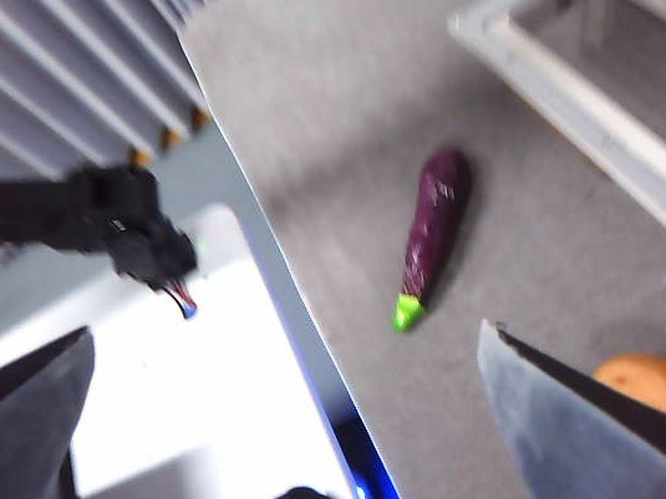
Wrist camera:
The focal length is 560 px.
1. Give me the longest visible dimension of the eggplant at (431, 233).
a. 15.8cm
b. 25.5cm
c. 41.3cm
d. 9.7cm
a
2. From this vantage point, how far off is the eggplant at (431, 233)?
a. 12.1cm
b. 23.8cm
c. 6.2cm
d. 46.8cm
d
